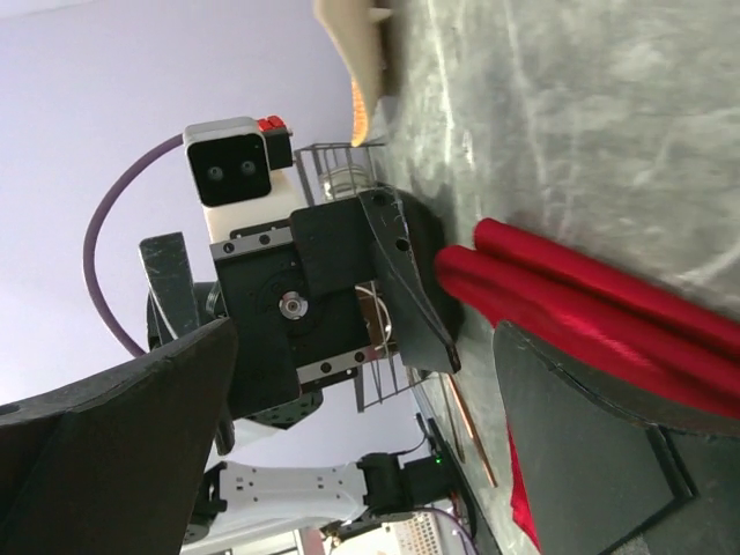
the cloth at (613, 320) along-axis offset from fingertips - 0.7 centimetres.
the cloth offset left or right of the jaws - Right: 8.6 centimetres.
